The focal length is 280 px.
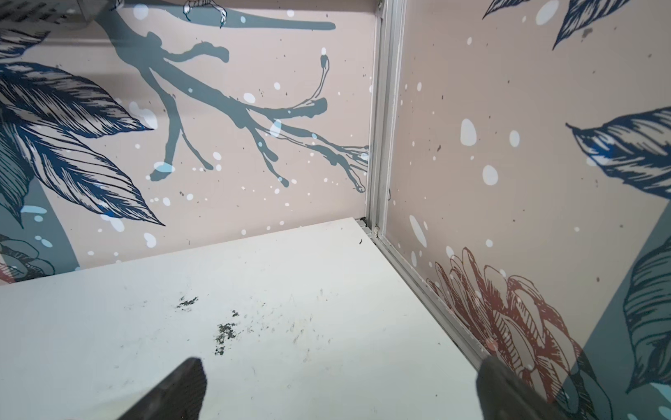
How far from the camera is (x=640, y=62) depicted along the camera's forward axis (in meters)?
0.195

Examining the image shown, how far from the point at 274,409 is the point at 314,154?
1.333ft

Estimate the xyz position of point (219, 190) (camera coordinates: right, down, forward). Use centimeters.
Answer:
(-22.0, -3.4, 53.3)

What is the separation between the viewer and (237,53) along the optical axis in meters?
0.453

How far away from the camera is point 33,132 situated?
0.412m

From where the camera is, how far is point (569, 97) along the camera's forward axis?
24.2 centimetres

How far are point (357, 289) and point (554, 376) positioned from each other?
260 mm

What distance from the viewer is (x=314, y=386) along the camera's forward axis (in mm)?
316

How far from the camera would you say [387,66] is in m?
0.500

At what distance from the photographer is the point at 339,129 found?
558mm

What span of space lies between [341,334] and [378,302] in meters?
0.079

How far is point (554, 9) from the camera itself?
0.243 m

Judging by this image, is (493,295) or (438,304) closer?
(493,295)

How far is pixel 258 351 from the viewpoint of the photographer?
0.354 m

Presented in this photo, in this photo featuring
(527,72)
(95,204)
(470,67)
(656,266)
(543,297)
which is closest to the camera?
(656,266)

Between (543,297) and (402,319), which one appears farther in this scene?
(402,319)

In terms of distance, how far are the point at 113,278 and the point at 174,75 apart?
32.4cm

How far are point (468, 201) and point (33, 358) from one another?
0.583 m

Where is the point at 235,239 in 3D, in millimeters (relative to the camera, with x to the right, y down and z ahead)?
(-206, 58, 579)

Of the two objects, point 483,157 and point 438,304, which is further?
point 438,304

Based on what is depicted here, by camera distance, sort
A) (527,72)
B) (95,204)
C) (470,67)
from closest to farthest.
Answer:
(527,72) → (470,67) → (95,204)

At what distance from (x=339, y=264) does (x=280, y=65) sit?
0.339 meters

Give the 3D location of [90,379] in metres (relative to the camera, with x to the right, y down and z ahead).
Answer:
(-0.281, 0.182, 0.324)
